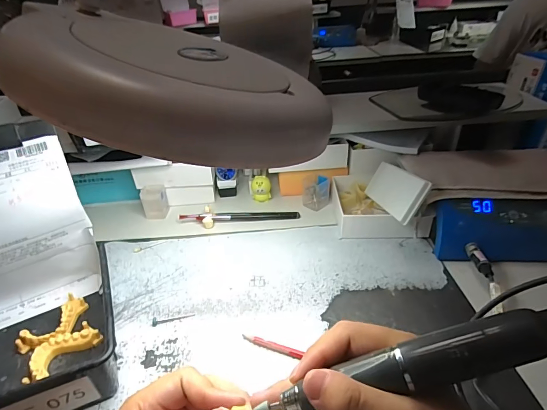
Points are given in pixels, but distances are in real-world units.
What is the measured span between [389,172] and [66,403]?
1.559 ft

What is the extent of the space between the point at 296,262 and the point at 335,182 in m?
0.179

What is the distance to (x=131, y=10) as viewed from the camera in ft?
1.838

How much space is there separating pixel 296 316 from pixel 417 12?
2083 mm

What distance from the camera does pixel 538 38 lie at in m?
1.326

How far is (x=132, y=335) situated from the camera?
38.5 centimetres

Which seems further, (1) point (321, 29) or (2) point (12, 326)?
(1) point (321, 29)

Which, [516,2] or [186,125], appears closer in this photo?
[186,125]

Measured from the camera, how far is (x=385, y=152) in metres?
0.569

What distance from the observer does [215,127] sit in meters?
0.196

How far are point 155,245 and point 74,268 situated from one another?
11.9 centimetres

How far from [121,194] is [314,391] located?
54.6 cm

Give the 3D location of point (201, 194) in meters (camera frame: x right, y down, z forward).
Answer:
(-0.126, -0.018, 0.612)

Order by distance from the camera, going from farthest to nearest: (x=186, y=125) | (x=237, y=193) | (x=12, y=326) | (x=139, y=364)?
1. (x=237, y=193)
2. (x=12, y=326)
3. (x=139, y=364)
4. (x=186, y=125)

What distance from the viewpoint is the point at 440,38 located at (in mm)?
1830

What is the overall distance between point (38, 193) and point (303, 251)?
330 mm

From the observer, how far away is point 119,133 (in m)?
0.168

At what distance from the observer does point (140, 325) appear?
39.7cm

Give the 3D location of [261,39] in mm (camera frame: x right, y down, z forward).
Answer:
(-19, -268, 575)

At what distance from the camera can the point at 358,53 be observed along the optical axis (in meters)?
1.687

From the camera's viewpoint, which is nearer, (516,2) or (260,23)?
(260,23)

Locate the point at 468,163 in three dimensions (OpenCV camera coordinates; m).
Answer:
(0.278, -0.059, 0.511)

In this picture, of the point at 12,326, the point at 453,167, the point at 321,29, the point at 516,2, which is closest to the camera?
the point at 12,326
